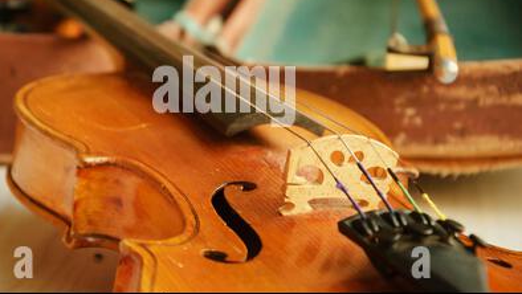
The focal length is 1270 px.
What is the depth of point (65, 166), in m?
0.491
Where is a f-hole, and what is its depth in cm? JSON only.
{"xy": [235, 224], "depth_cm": 43.7}
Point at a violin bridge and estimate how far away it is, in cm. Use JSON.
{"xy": [341, 164], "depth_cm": 44.9}
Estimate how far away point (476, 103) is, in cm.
58.7
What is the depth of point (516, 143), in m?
0.594
